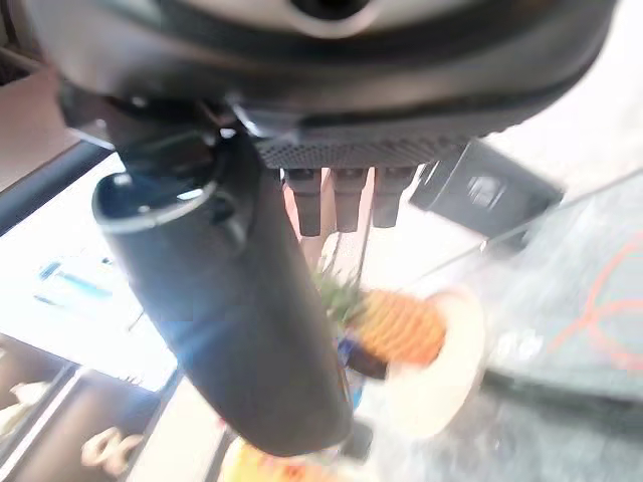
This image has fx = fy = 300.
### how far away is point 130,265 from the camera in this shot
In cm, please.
5.8cm

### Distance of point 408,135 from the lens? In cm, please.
5.6cm

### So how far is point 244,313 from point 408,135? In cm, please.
4.9cm

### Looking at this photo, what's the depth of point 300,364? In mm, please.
75mm

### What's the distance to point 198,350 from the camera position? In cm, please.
6.8cm

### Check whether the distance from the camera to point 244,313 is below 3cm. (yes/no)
no

